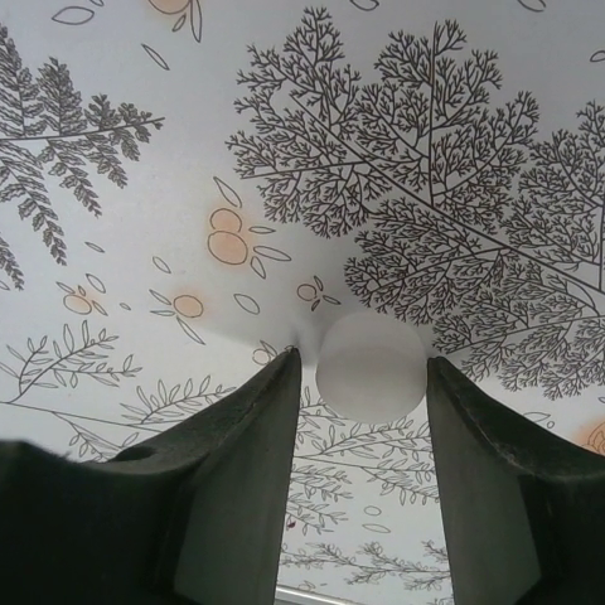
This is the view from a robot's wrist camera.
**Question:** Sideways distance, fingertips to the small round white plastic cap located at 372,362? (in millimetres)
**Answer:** 3 mm to the right, more or less.

